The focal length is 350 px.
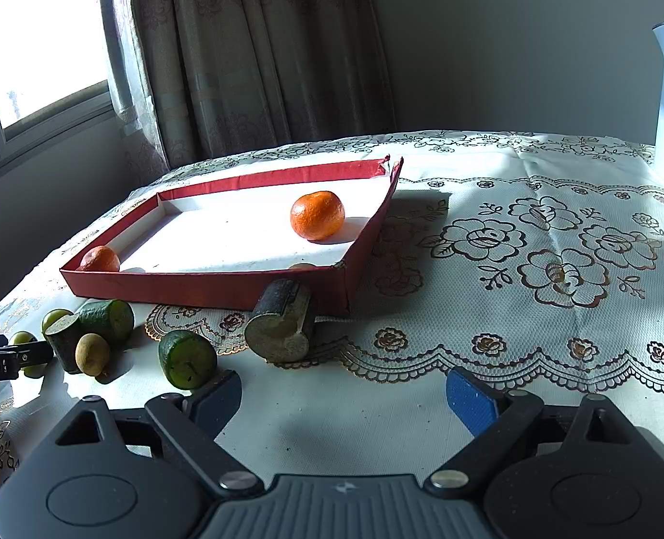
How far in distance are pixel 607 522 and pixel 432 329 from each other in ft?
0.506

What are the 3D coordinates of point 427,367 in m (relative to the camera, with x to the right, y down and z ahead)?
(0.046, 0.047, 0.165)

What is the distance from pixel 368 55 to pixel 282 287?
1209 millimetres

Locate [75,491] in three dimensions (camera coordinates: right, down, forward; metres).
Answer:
(-0.046, 0.038, 0.042)

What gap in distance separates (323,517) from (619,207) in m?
0.360

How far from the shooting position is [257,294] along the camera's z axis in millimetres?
217

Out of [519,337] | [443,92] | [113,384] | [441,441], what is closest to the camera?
[441,441]

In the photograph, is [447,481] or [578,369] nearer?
[447,481]

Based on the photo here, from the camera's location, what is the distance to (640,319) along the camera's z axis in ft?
0.490

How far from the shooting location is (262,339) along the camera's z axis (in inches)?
7.07

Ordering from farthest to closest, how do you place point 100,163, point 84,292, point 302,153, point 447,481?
1. point 100,163
2. point 302,153
3. point 84,292
4. point 447,481

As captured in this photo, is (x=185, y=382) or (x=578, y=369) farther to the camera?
(x=185, y=382)

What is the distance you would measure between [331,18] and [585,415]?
4.037 feet

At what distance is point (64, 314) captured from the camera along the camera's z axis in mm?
238

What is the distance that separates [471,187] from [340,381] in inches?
10.06

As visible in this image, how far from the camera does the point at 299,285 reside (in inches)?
7.70

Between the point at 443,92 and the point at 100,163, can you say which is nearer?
the point at 100,163

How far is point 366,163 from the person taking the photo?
13.45 inches

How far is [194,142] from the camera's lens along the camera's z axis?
777mm

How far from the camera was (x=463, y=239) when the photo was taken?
0.255 m

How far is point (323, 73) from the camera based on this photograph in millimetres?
1014

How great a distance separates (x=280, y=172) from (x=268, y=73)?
634 millimetres

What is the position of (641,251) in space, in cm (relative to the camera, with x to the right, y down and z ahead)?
(23.2, -1.8, 19.7)
